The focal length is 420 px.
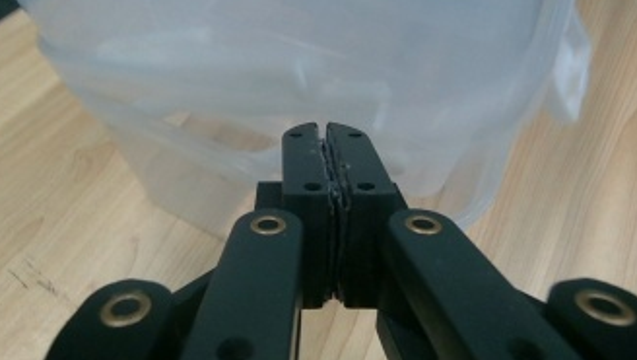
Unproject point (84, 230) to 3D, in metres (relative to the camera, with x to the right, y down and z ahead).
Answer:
(-0.138, 0.030, 0.241)

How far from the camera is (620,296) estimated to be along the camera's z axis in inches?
2.45

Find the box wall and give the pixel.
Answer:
(268, 39)

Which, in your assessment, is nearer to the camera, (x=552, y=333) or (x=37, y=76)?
(x=552, y=333)

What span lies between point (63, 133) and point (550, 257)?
316mm

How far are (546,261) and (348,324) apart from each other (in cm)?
11.7

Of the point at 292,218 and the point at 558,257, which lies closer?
the point at 292,218

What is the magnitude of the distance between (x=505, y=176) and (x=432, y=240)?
219mm

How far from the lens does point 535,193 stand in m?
0.266

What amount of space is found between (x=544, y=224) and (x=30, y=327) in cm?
28.9

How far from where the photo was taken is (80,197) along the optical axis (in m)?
0.253

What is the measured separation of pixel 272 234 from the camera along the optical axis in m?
0.075

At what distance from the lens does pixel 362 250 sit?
89 mm

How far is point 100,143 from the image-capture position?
0.902 ft

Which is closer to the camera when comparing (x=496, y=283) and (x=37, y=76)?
(x=496, y=283)

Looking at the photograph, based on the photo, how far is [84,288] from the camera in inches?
8.80

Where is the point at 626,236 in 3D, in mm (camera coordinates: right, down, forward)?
(176, 32, 252)

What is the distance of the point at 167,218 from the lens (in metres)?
0.248
